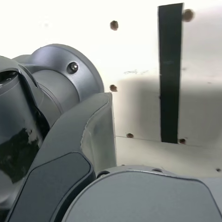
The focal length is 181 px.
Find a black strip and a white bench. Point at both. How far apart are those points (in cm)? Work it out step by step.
Black strip: pixel (169, 74), depth ~ 17.8 cm
White bench: pixel (136, 51), depth ~ 17.6 cm
Gap across the image ~ 3.9 cm
Depth gap = 17.8 - 17.6 = 0.2 cm
Distance = sqrt(gap across the image**2 + depth gap**2) = sqrt(3.9**2 + 0.2**2) = 3.9 cm
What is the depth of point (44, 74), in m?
0.186
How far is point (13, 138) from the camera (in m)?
0.133
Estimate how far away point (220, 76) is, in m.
0.162
